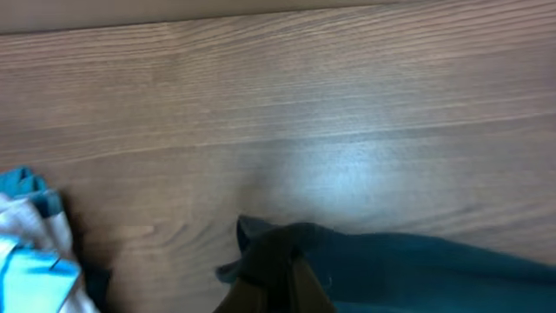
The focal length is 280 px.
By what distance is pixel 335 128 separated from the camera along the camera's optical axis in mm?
336

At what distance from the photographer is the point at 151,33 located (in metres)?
0.362

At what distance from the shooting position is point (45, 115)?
1.158 feet

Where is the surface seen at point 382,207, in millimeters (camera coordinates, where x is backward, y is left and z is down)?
(-322, -118, 57)

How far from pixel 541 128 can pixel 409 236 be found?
201 millimetres

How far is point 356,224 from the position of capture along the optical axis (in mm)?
321

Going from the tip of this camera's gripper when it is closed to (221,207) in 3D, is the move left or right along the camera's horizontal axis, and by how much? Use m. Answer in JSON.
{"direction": "left", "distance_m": 0.066}

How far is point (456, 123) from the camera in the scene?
0.331 metres

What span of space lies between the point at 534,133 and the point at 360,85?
20.8 cm

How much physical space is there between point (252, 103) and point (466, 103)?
25.6 centimetres

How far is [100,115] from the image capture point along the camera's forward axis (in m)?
0.350

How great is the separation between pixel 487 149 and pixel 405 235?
0.140 meters

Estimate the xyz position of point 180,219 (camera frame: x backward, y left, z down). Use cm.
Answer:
(-32.9, 11.6, 7.3)

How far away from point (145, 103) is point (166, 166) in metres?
0.085

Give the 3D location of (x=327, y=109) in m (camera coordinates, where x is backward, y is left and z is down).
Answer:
(-0.339, -0.059, -0.057)

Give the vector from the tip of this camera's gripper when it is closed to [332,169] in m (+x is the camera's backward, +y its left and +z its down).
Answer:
(-0.235, -0.063, -0.020)

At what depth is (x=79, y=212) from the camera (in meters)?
0.335

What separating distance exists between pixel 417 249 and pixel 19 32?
56.4 centimetres

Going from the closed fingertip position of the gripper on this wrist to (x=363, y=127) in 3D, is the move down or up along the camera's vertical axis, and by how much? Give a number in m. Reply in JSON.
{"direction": "up", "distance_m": 0.069}

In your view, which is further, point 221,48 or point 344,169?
point 221,48

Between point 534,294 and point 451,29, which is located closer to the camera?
point 534,294

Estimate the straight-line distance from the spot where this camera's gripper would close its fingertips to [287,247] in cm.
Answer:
1.1

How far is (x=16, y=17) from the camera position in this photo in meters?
0.343

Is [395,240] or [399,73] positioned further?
[399,73]

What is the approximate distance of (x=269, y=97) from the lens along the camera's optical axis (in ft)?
1.129
